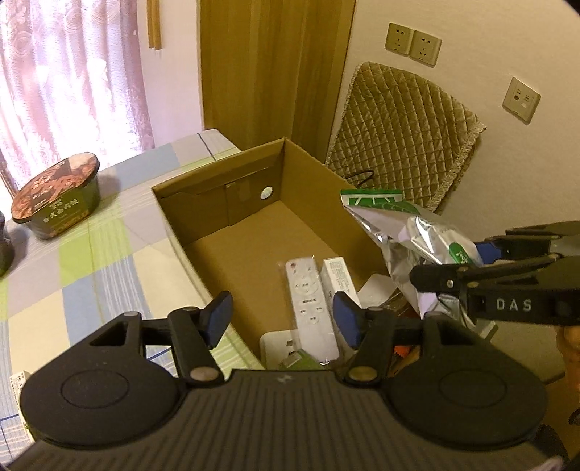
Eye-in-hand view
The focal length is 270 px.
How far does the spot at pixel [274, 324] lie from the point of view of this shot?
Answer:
338 millimetres.
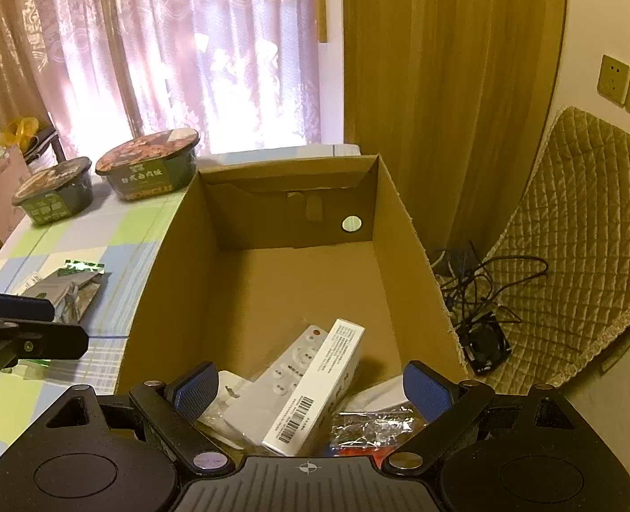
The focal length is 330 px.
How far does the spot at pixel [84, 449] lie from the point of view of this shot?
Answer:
47 millimetres.
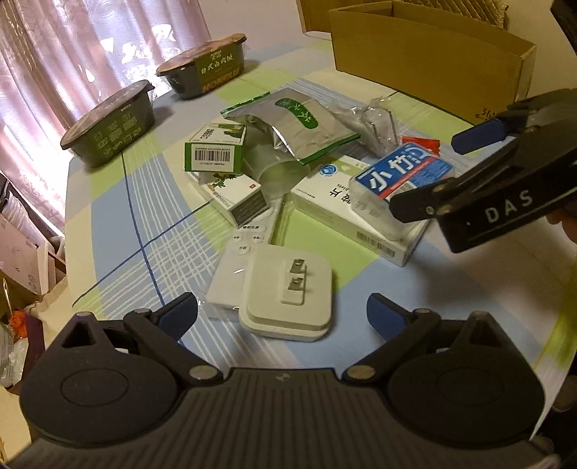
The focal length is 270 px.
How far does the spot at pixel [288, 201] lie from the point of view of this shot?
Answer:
275 millimetres.
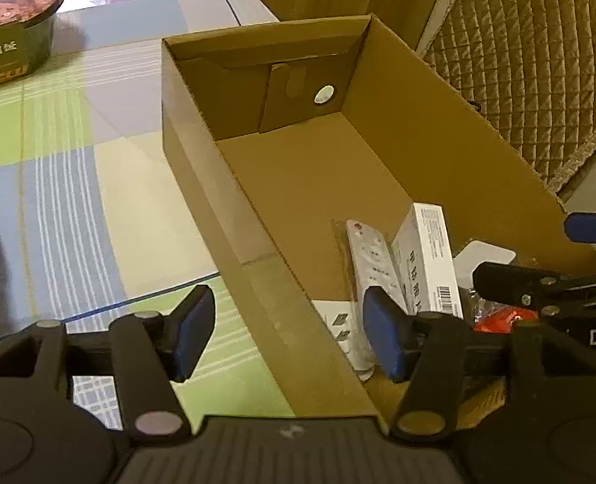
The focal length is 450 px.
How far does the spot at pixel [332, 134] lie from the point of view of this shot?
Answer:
471 millimetres.
